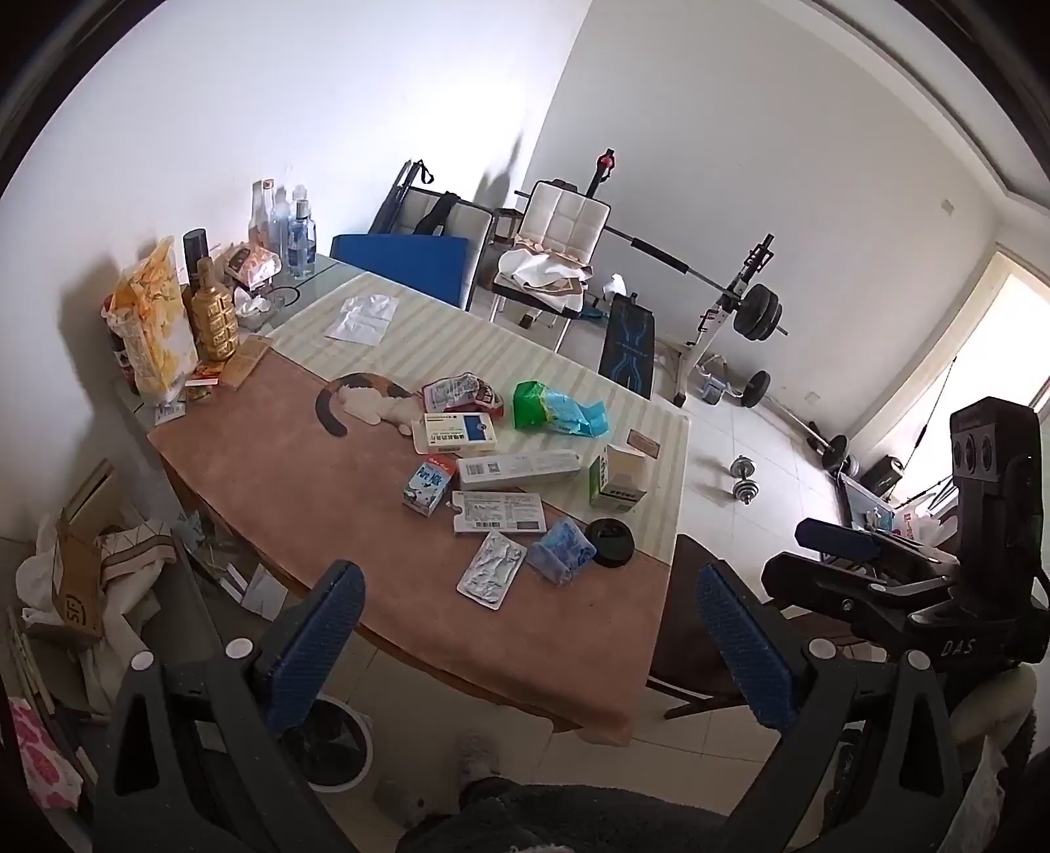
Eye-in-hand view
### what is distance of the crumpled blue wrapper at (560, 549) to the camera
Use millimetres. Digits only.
575

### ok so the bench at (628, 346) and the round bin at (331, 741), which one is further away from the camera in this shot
bench

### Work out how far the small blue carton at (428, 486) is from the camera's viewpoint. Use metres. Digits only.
0.572

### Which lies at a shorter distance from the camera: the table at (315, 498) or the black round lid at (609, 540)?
table

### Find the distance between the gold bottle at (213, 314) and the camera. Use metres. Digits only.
0.537

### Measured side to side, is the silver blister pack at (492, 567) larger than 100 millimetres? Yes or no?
No

